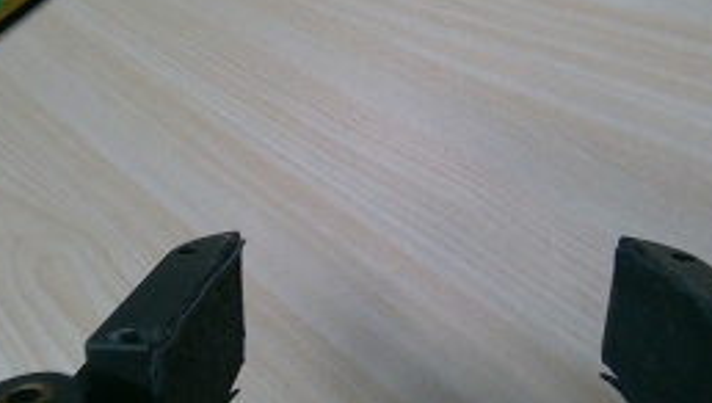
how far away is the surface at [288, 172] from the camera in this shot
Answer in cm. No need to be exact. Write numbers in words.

Seventeen centimetres.

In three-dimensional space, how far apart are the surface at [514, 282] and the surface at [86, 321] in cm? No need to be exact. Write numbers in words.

Eleven centimetres.

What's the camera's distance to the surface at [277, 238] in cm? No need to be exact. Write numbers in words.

Sixteen centimetres.

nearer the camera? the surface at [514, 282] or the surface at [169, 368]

The surface at [169, 368].

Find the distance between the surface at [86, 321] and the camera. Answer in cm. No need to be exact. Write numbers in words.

Sixteen centimetres.

